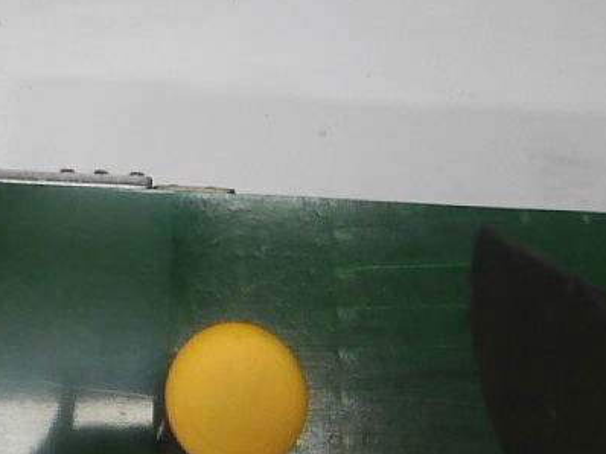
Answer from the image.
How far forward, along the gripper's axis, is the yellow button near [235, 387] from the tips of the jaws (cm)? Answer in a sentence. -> In the pointing direction, the distance still to close between the jaws and the yellow button near [235, 387] is 6.7 cm.
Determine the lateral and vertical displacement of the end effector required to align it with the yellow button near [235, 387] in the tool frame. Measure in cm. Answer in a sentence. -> The in-plane displacement between the gripper axis and the yellow button near [235, 387] amounts to 1.0 cm right and 6.2 cm down.
